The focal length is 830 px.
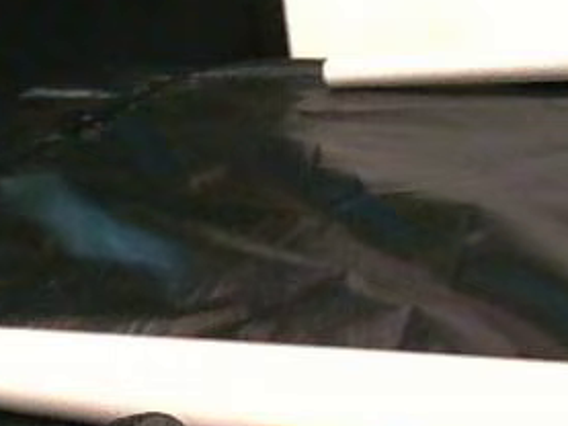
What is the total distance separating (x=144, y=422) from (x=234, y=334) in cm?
22.0

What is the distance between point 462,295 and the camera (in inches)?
13.10

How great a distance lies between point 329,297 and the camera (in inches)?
13.32

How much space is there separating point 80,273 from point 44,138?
286mm

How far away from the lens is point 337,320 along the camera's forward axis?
1.041 feet

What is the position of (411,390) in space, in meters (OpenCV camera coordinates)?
(0.033, 0.045, 0.207)

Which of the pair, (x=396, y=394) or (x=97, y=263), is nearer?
(x=396, y=394)

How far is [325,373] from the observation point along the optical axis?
0.222m

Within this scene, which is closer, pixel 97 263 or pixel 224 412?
pixel 224 412

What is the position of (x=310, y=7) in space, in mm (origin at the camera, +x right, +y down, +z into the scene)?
(29, -205, 858)

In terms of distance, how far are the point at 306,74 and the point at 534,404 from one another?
627mm

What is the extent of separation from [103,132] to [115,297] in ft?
1.034

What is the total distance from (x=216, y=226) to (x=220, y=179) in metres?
0.083

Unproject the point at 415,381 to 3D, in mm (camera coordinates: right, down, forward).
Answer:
(34, 43, 208)

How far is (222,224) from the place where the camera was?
17.12 inches

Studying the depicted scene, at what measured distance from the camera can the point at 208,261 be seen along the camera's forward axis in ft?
1.267

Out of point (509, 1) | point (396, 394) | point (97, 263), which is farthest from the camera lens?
point (509, 1)

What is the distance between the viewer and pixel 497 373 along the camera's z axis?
20.3cm

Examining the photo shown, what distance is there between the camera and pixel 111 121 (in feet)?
2.222

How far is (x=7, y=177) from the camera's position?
1.780 ft

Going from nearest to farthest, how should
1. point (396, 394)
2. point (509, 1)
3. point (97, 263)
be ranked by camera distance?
point (396, 394), point (97, 263), point (509, 1)

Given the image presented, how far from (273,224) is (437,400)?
9.31 inches
